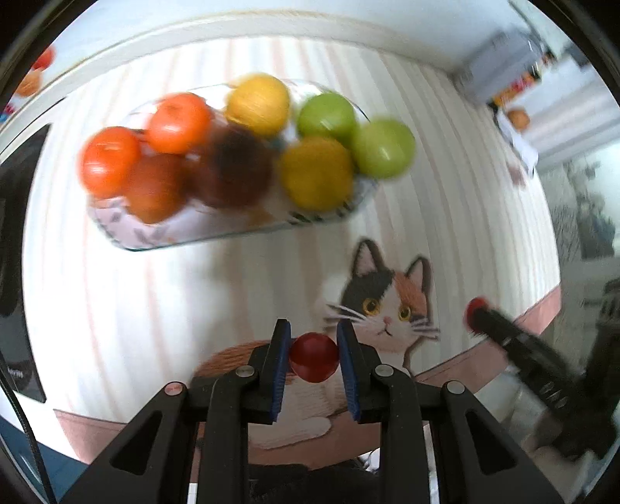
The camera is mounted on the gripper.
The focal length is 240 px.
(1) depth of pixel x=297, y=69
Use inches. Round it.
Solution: 9 inches
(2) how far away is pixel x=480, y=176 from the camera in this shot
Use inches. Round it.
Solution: 11 inches
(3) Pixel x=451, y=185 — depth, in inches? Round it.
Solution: 10 inches
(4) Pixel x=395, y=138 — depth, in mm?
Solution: 159 millimetres
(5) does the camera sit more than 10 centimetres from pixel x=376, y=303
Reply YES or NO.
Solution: YES
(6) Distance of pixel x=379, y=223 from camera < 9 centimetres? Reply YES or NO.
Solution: NO
